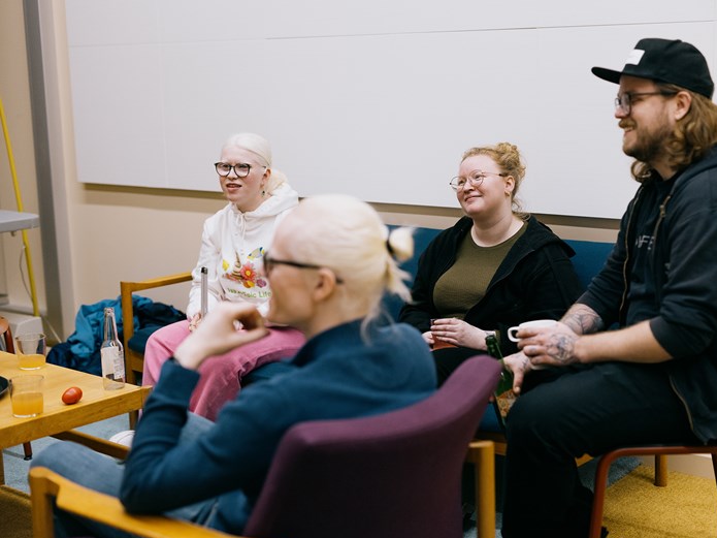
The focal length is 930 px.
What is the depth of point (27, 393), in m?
2.557
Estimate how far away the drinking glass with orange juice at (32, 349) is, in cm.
302.5
